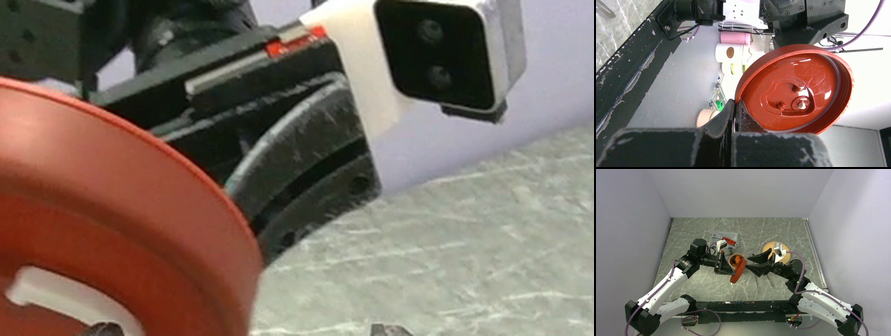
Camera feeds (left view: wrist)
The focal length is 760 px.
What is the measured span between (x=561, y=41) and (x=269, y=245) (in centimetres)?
69.3

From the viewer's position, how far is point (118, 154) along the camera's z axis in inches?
5.46

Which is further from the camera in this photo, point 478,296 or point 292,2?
point 292,2

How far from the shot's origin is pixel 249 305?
0.166 meters

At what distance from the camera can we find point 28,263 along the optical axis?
147mm

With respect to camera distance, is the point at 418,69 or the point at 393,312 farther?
the point at 393,312

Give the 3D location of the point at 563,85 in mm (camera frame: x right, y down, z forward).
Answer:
(299, -92, 878)

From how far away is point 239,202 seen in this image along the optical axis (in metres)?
0.236

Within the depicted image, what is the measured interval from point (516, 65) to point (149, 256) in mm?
160

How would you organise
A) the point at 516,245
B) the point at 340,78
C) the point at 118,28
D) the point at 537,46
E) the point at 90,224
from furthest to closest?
the point at 537,46 > the point at 516,245 > the point at 118,28 > the point at 340,78 > the point at 90,224

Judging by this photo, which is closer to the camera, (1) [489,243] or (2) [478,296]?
(2) [478,296]

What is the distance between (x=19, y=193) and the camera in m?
0.130

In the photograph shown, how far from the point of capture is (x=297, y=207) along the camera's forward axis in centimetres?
25.4

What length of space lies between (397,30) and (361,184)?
53mm

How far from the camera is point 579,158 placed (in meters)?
0.809

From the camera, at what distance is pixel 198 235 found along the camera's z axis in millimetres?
147

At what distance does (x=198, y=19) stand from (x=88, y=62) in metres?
0.057

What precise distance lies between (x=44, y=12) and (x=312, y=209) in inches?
5.71

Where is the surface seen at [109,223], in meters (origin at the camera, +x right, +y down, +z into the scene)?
(-0.034, 0.010, 0.136)

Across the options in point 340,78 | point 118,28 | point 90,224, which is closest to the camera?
point 90,224

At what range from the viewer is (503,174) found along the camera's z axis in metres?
0.819

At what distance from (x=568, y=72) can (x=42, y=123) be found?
82.3 cm

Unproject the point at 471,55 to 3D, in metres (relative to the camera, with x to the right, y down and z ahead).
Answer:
(0.056, -0.036, 0.249)
